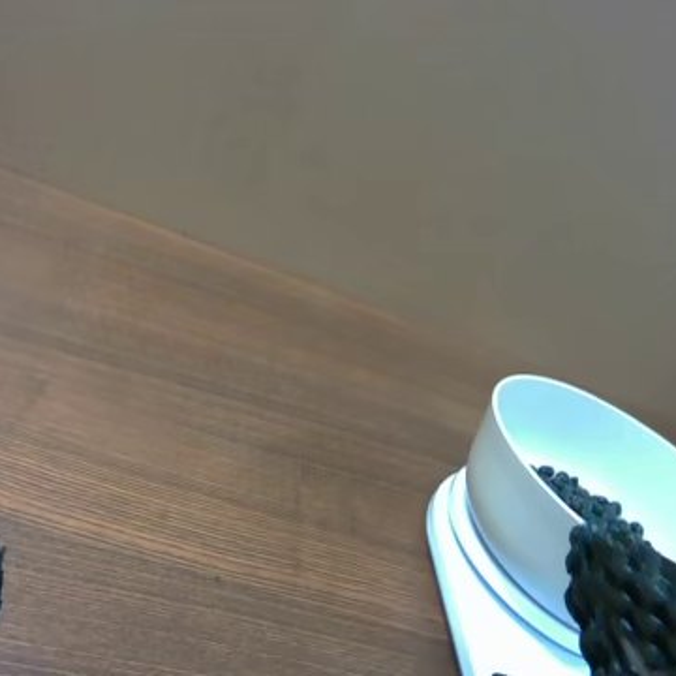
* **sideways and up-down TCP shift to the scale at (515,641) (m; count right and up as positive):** 0.11, -0.20
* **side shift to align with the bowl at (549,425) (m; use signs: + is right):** 0.16
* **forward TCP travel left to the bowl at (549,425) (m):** 0.26
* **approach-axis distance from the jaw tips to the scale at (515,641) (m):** 0.14
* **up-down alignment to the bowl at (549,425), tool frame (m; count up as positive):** -0.15
